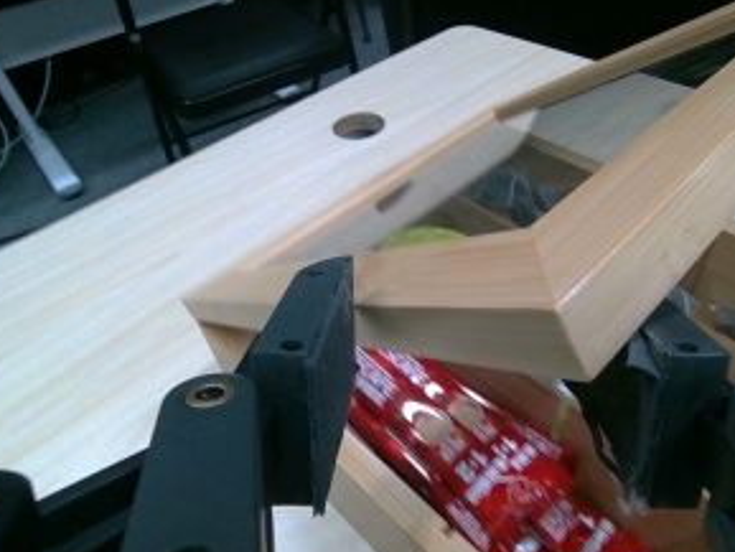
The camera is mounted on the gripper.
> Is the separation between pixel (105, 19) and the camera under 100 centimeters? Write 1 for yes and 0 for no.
0
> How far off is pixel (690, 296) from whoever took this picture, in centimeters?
Close to 29.4 centimeters.
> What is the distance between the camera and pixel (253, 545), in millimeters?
It's roughly 49 millimeters from the lens.
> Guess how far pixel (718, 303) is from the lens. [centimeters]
28.8 centimeters, roughly.
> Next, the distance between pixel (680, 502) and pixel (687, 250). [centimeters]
approx 4.1 centimeters
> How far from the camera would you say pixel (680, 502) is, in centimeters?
About 7.5 centimeters.
